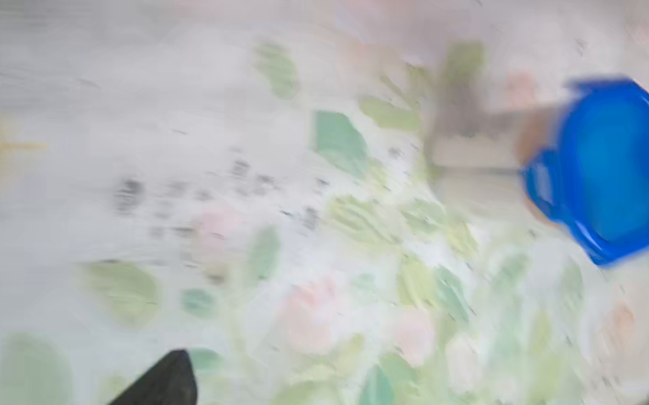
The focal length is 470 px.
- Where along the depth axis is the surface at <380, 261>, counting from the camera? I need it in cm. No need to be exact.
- That's 33 centimetres.
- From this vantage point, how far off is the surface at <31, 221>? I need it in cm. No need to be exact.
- Its depth is about 27 centimetres.
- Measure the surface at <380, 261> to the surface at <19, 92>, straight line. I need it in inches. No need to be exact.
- Looks like 9 inches.
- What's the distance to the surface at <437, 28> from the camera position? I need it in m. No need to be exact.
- Maybe 0.33 metres.
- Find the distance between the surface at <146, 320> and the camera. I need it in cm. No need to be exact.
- Estimated at 29 centimetres.
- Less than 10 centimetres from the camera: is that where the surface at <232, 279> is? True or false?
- false
